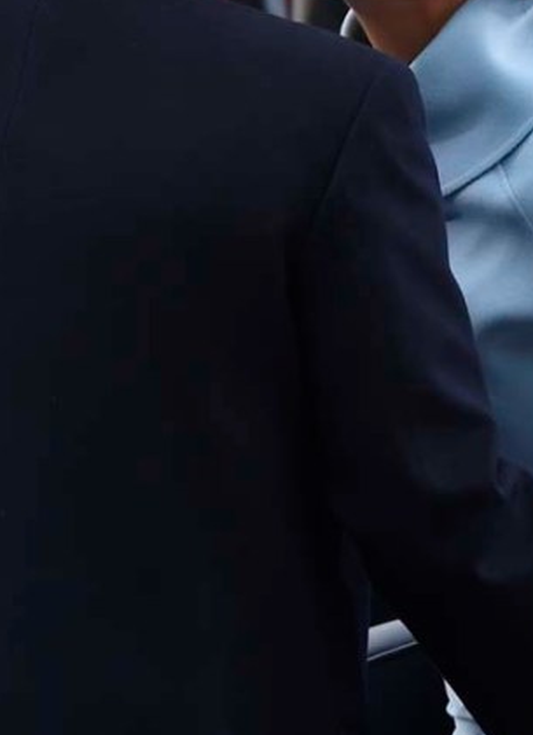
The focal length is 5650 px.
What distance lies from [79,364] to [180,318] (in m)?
0.08

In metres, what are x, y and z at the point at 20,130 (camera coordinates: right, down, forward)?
(-0.18, -0.17, 4.12)

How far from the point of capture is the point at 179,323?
4.05 metres

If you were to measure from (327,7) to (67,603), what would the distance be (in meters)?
3.26

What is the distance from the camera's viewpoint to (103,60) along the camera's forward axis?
4.16m

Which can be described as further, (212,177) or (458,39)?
(458,39)

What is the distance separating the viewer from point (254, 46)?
4.17m

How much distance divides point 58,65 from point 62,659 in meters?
0.45

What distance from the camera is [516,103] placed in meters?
4.76

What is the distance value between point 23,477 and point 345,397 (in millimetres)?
258

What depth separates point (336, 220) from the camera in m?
4.08

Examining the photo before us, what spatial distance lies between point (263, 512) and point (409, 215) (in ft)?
0.80

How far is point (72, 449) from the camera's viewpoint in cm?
405

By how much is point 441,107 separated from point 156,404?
0.84 metres

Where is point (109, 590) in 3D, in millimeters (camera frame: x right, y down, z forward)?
(-113, 161, 4065)

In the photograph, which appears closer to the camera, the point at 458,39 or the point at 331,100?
the point at 331,100

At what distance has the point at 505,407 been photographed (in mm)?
4783

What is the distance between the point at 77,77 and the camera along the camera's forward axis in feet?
13.6

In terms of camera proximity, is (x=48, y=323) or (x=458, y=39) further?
(x=458, y=39)

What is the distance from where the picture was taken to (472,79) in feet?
15.7

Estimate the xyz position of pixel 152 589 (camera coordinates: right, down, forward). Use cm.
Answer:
(-8, 16, 408)
